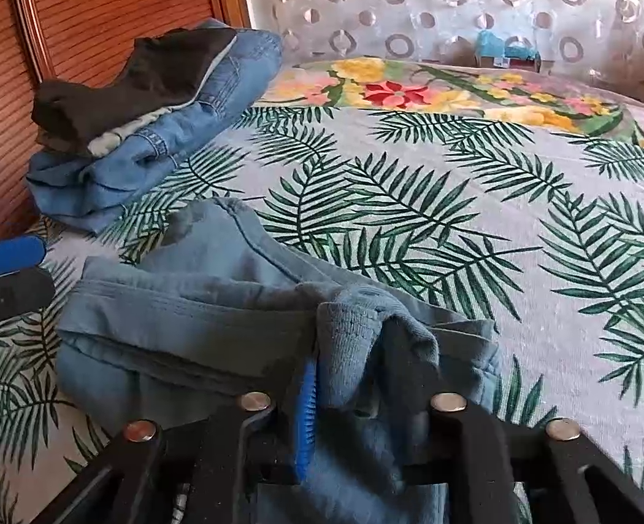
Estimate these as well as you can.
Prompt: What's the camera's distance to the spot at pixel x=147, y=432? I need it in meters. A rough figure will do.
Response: About 0.07 meters.

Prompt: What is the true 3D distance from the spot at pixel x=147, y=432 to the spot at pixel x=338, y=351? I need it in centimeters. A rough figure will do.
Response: Best guess: 6 centimeters.

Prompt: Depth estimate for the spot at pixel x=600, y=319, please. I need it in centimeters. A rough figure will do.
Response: Its depth is about 20 centimeters.

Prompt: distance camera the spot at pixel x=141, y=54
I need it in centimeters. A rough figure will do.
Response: It's about 44 centimeters away.

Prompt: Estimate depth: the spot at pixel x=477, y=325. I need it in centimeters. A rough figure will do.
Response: 19 centimeters from the camera.

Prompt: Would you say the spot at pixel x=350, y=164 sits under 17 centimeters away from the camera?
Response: no

